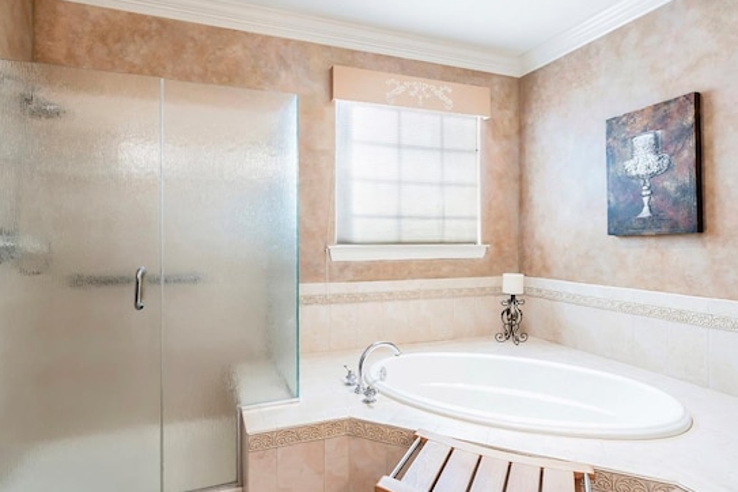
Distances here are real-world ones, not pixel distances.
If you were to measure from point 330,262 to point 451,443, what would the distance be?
1494 millimetres

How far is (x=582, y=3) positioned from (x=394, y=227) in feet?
5.78

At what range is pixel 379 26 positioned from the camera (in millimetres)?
2829

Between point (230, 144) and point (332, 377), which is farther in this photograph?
point (332, 377)

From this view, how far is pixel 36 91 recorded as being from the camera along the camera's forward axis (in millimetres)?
1703

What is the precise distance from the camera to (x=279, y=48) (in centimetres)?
274

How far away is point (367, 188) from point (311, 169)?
40 cm

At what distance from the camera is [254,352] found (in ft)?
6.66

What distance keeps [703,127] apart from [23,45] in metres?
3.43

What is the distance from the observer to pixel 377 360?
2.68 metres

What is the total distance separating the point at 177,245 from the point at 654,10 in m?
2.78

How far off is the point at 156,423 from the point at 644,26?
10.6 feet

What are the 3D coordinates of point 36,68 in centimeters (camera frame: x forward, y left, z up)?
(170, 129, 69)

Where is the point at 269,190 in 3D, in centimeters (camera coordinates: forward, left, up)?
(203, 46, 26)

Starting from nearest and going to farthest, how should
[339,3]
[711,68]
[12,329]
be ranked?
[12,329] → [711,68] → [339,3]

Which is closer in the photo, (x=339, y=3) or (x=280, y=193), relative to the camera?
(x=280, y=193)

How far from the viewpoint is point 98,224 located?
1787 mm

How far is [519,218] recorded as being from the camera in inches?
134

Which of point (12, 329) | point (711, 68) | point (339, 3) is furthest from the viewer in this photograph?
point (339, 3)

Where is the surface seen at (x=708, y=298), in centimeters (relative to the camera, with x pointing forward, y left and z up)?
(215, -170, -26)

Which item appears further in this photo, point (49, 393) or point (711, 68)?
point (711, 68)

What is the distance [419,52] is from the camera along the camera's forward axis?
304 cm

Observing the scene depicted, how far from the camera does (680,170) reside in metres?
2.21
